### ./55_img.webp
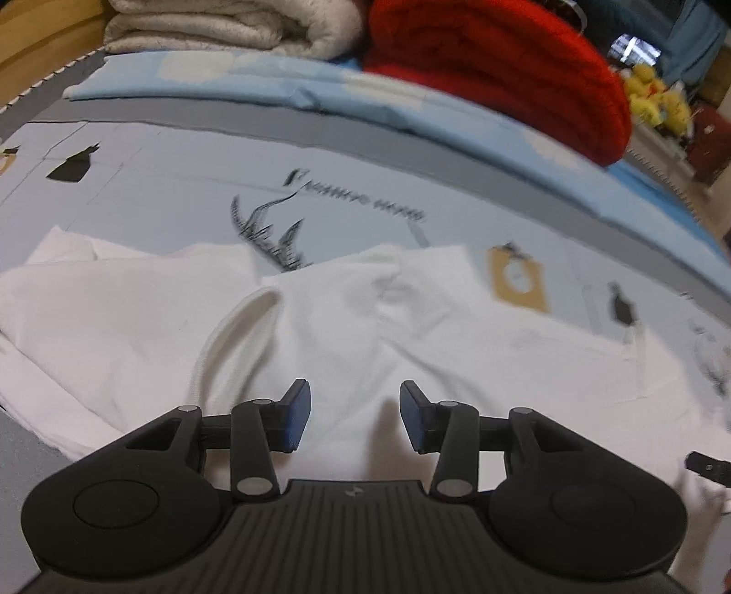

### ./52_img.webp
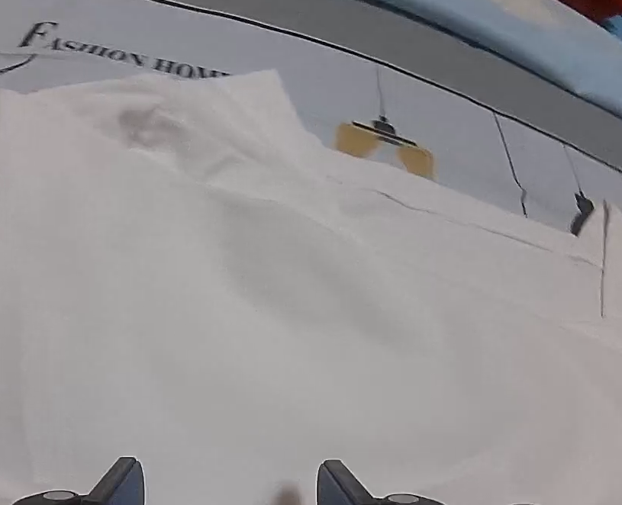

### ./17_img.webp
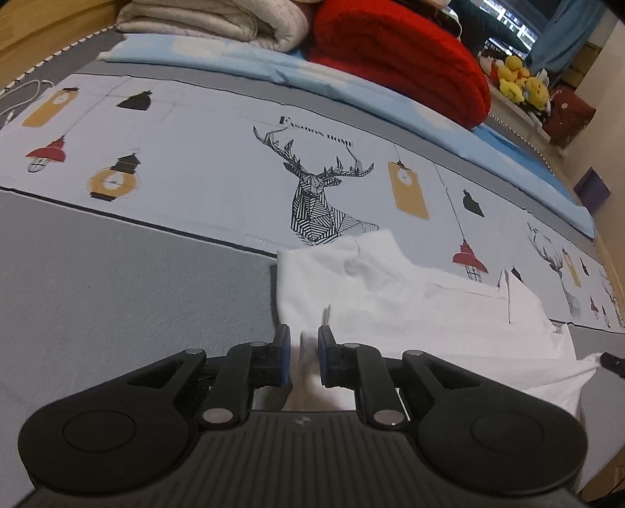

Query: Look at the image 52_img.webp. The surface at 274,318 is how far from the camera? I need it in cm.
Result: about 23.5 centimetres
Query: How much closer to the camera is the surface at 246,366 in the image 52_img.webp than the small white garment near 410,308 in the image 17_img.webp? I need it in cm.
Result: 5.9 centimetres
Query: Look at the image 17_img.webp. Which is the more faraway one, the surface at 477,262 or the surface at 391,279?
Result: the surface at 477,262
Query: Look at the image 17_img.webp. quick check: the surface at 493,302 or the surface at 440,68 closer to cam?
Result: the surface at 493,302
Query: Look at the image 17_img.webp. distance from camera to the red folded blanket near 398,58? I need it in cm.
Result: about 59.4 centimetres
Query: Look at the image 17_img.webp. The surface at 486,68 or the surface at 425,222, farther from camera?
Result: the surface at 486,68
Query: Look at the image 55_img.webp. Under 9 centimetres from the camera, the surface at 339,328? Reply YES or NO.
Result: NO
